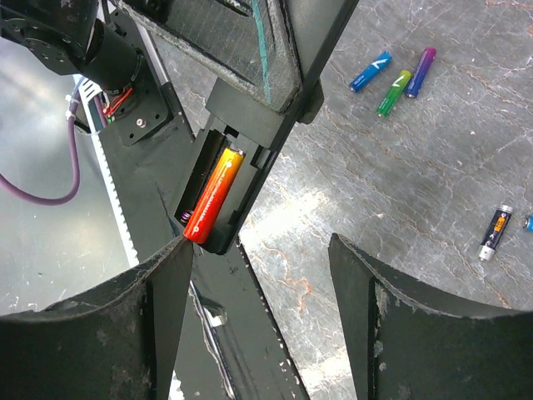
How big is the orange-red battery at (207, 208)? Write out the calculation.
Actual size ≈ 4.3 cm
Edge pixels: (192, 241), (236, 150)
Size in pixels = √((236 - 192)² + (241 - 150)²) = 101 px
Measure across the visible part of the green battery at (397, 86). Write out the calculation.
Actual size ≈ 4.5 cm
Edge pixels: (380, 116), (407, 70)
Size in pixels = √((407 - 380)² + (116 - 70)²) = 53 px
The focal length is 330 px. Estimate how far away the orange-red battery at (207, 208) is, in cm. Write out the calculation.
Depth = focal length × actual size / size in pixels = 330 × 4.3 / 101 = 14.0 cm
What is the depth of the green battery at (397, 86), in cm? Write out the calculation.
Depth = focal length × actual size / size in pixels = 330 × 4.5 / 53 = 28.0 cm
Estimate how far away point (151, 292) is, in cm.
9.3
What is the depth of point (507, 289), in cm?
23.1
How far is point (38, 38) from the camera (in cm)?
28.3
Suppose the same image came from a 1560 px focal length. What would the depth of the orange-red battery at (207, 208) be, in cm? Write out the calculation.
Depth = focal length × actual size / size in pixels = 1560 × 4.3 / 101 = 66.4 cm
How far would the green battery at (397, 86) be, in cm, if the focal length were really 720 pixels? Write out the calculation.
Depth = focal length × actual size / size in pixels = 720 × 4.5 / 53 = 61.1 cm
